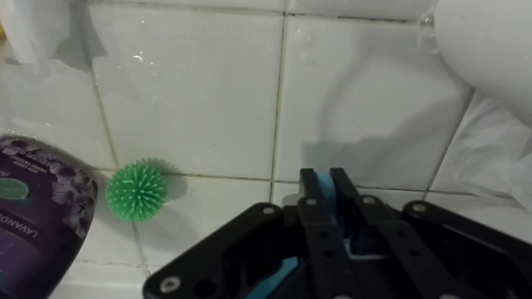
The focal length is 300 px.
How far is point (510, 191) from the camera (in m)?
0.206
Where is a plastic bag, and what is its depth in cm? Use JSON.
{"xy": [34, 19], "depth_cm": 14.0}
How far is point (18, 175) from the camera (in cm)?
18.8
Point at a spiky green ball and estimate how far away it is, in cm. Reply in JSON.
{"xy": [135, 190], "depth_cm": 19.5}
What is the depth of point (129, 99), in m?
0.190
